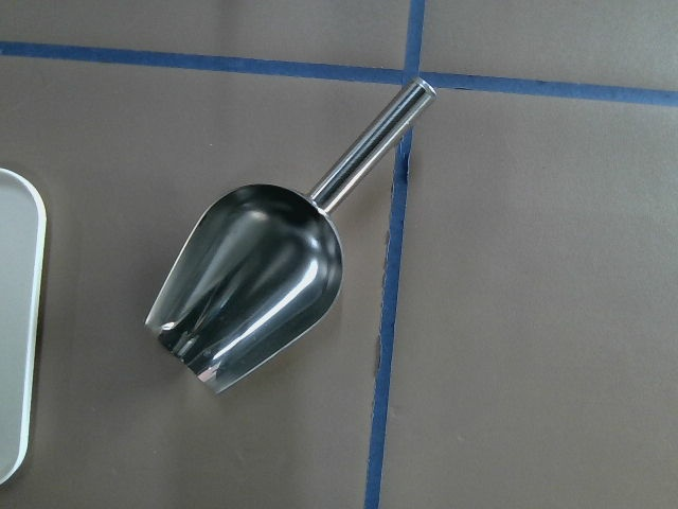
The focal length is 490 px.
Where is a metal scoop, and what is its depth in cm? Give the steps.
Pixel: (255, 276)
Edge pixels: (174, 353), (434, 93)
Size in pixels = √((434 - 174)² + (353 - 93)²) = 368 px
Real size ≈ 23.4 cm
Depth = focal length · real size / size in pixels = 490 · 23.4 / 368 = 31.2 cm
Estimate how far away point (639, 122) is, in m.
0.330
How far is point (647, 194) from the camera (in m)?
0.331
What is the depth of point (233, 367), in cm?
32.2
